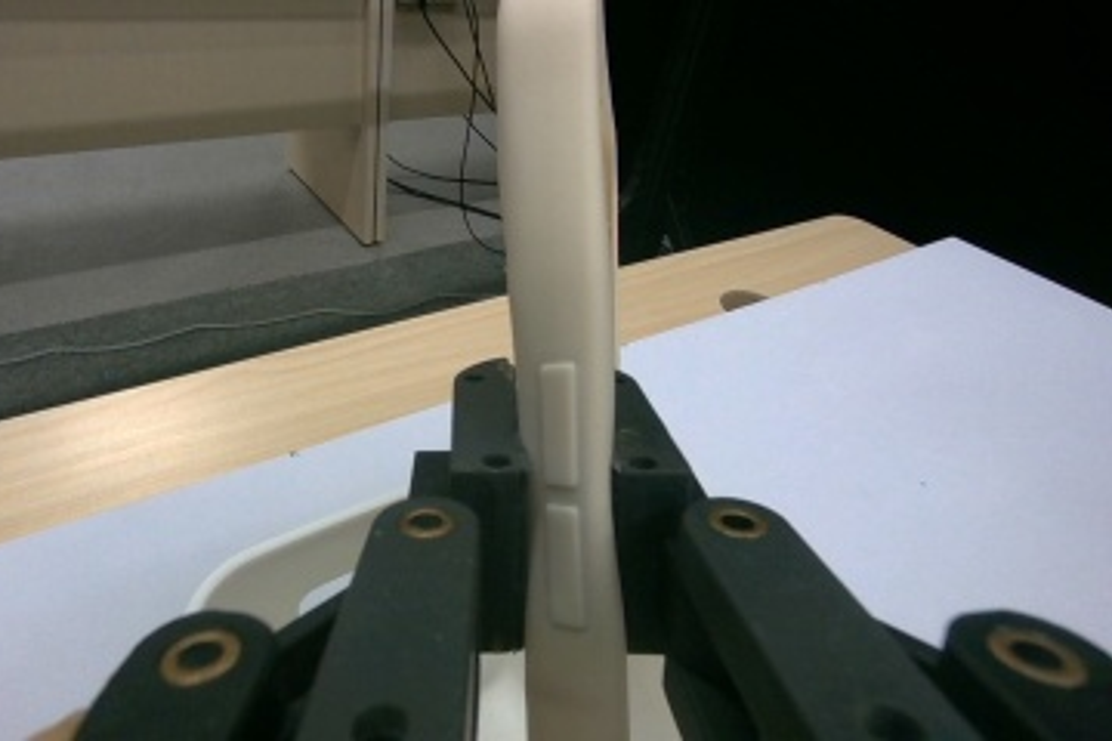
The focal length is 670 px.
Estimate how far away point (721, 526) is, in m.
0.072
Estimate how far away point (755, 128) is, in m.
1.296
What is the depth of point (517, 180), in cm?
7.9
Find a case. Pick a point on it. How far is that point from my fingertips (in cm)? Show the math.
Where the fingertips would meet: pixel (540, 414), depth ≈ 11.4 cm
Case: pixel (557, 233), depth ≈ 7.8 cm
Ahead = object depth − fingertip depth = 7.8 − 11.4 = -3.6 cm
Right of the fingertips ≈ -0.1 cm
Down from the fingertips ≈ -2.3 cm
Straight-line distance = √(ahead² + right² + down²) = √((-3.6)² + (-0.1)² + (-2.3)²) = 4.3 cm
